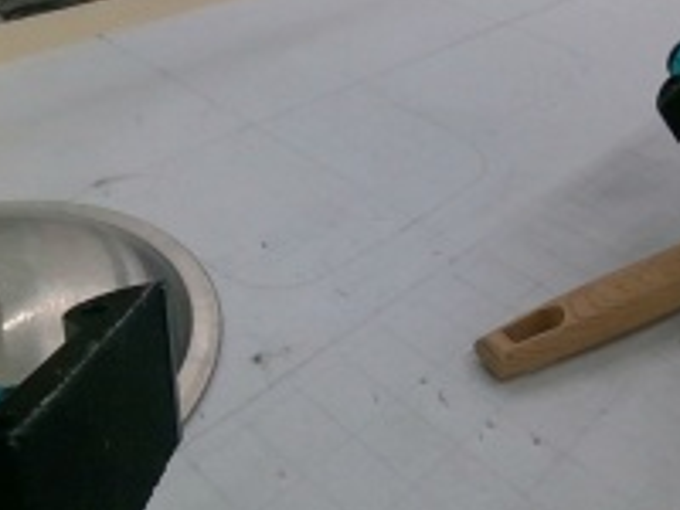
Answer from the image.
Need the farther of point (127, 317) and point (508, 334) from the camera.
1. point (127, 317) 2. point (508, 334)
2

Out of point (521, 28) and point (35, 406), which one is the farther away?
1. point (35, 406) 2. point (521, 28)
2

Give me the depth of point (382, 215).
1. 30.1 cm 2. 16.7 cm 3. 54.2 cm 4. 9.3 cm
1

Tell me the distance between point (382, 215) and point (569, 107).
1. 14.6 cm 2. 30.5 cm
1

